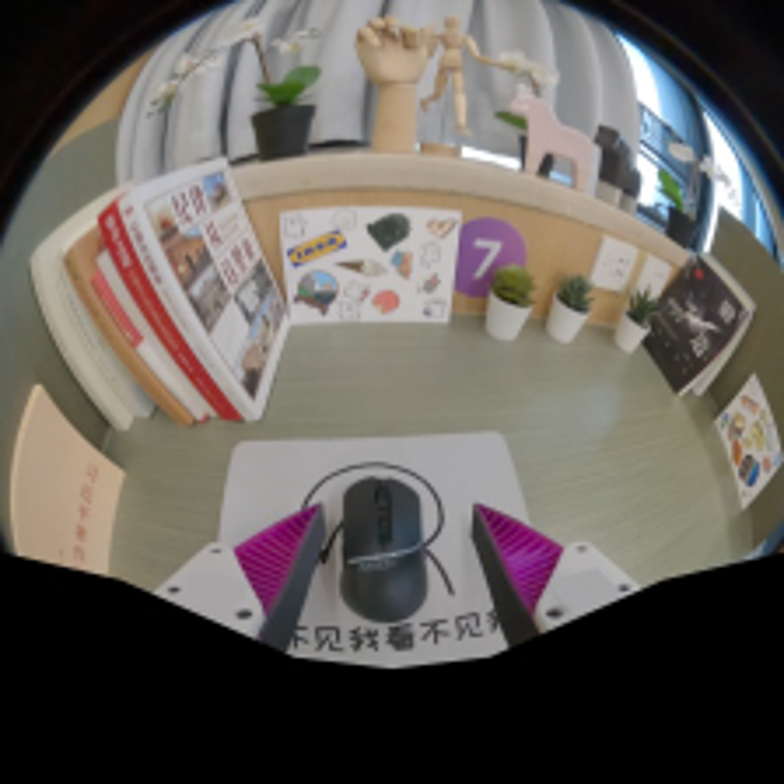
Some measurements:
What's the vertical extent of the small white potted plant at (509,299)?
about 8.5 centimetres

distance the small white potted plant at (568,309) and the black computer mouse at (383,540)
about 36.2 centimetres

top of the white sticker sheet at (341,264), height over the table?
about 13.8 centimetres

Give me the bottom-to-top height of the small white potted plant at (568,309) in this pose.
about 9.3 centimetres

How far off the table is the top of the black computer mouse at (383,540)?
about 4.3 centimetres

